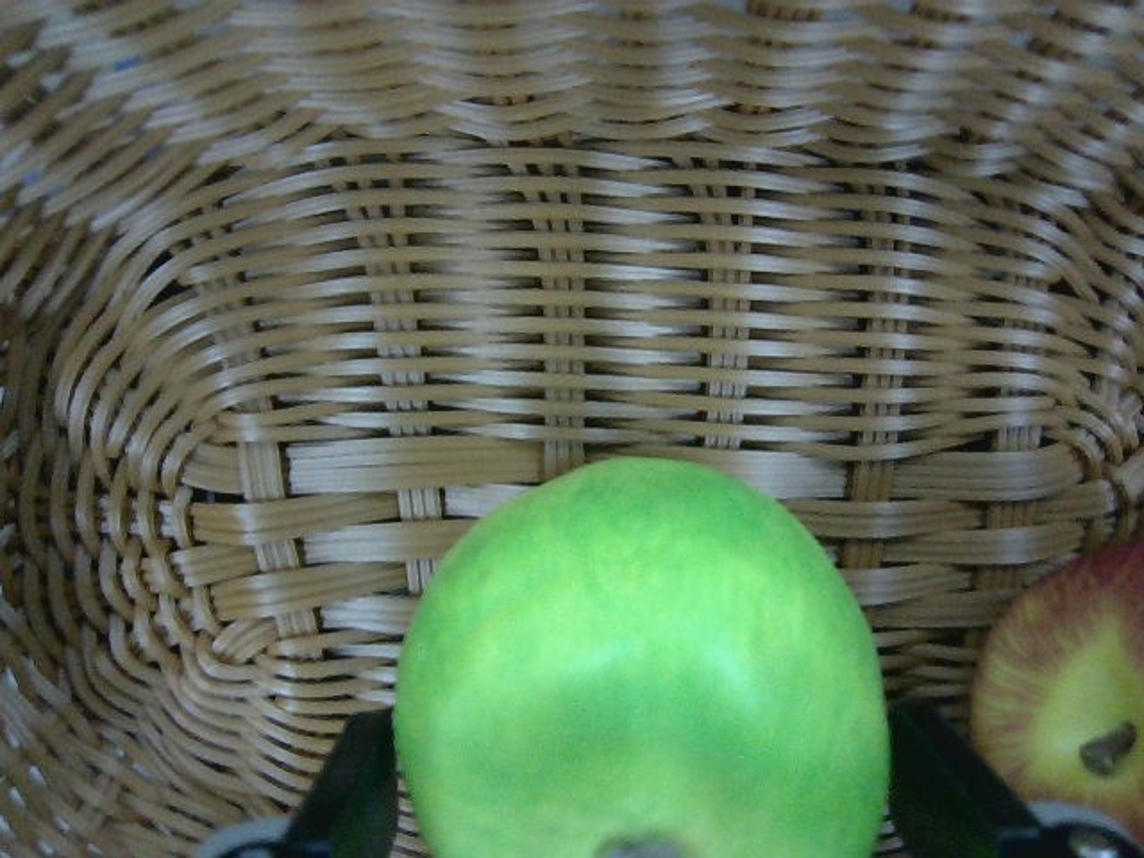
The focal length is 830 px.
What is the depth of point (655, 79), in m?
0.15
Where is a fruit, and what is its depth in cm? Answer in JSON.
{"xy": [637, 671], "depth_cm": 11.9}
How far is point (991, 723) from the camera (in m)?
0.17
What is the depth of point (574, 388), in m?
0.17
